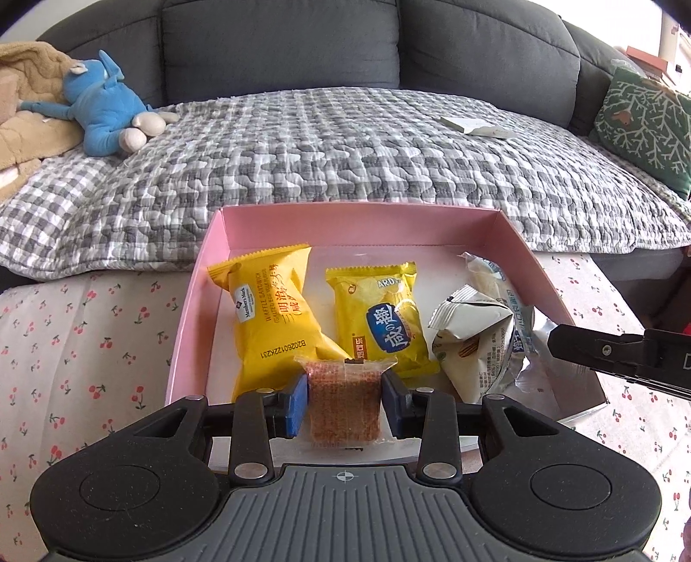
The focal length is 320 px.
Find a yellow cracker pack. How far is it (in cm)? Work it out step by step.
Location: (380, 320)
Opposite edges: (338, 330), (418, 313)
Size in pixels = √((418 − 338)² + (330 − 313)²) = 82 px
True size ≈ 5.2 cm
Distance from the camera = focal length × true size / size in pixels = 320 × 5.2 / 82 = 20.3 cm
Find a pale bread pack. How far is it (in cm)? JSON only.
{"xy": [492, 276], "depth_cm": 22.9}
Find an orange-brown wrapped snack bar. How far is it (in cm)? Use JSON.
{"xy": [343, 407], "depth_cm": 13.0}
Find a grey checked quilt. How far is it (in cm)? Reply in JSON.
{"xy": [346, 151], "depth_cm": 30.6}
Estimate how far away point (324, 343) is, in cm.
17.2
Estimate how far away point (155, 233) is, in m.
0.258
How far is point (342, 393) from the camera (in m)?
0.130
